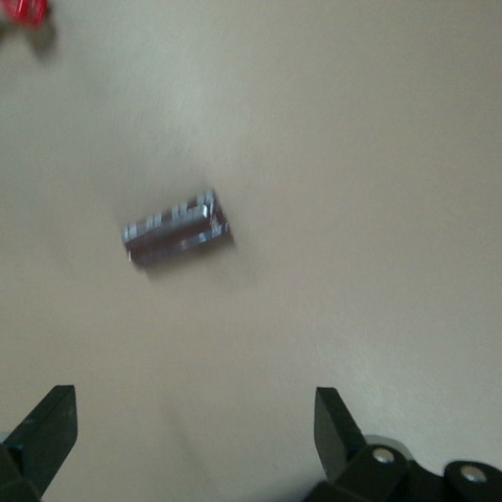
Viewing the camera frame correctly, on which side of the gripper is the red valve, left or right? left
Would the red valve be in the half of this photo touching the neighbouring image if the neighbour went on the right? no
